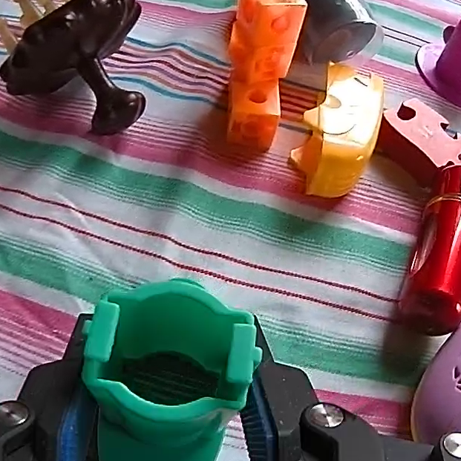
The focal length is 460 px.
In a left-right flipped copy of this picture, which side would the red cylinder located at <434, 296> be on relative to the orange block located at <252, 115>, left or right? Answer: left
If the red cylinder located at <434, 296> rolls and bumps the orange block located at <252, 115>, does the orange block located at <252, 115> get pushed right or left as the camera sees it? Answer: left
